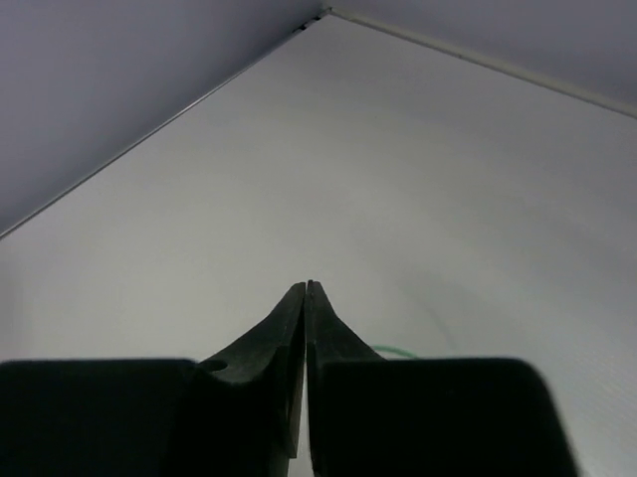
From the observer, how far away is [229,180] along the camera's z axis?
42.3 cm

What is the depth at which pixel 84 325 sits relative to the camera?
359 mm

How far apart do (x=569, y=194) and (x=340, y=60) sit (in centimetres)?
32.5

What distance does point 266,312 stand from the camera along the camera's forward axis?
319 mm

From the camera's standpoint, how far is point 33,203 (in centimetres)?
53.2

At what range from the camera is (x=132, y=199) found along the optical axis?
1.466 ft

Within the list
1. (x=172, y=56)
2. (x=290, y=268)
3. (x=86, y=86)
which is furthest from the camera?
(x=172, y=56)

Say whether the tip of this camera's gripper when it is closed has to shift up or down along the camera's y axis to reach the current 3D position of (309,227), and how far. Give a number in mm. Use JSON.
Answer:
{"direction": "up", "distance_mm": 32}

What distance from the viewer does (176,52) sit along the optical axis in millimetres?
540

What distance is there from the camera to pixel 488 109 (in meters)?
0.389

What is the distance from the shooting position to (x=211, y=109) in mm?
514

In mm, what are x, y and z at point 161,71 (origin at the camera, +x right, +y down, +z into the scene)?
(-220, -237, 542)

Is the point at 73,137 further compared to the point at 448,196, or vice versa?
the point at 73,137

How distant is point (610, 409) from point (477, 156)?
0.221 m

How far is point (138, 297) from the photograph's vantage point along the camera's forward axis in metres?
0.362

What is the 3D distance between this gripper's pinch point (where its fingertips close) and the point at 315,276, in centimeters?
17.8

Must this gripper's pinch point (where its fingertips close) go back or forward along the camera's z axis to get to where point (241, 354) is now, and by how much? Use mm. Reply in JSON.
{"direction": "back", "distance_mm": 67}

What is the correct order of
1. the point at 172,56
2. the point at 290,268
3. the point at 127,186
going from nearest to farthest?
the point at 290,268
the point at 127,186
the point at 172,56

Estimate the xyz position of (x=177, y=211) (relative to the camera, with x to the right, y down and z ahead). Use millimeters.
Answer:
(-151, -32, 416)

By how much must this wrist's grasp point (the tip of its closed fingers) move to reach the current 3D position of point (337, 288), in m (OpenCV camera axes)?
(0.019, 0.019, 0.166)

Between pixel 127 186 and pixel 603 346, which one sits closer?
pixel 603 346

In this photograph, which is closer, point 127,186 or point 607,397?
point 607,397

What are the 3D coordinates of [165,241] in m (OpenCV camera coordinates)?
(-0.155, 0.001, 0.394)

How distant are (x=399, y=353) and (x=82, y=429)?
262mm

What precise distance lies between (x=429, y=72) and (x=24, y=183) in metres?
0.535

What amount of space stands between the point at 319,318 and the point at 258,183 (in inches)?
12.69

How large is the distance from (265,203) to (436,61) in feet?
0.869
